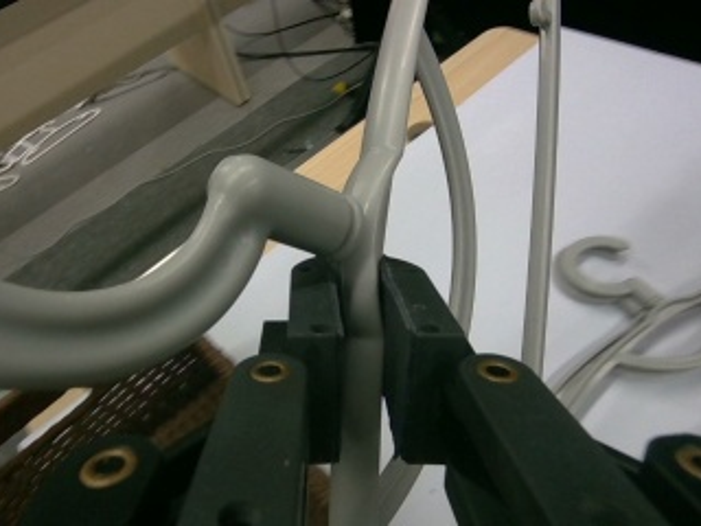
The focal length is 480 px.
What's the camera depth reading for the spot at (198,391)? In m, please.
approx. 0.397 m
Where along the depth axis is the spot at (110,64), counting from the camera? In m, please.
approx. 1.395 m
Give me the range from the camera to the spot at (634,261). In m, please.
approx. 0.426 m
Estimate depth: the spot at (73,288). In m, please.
approx. 1.386 m
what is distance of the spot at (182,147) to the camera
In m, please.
approx. 1.683 m
